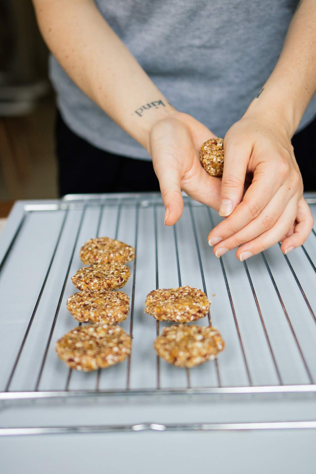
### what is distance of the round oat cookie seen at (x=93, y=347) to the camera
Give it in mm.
572

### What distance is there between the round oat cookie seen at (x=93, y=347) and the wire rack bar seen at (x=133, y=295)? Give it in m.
0.081

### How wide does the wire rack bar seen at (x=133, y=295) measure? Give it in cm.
0.3

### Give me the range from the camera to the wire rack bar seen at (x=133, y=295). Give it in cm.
63.4

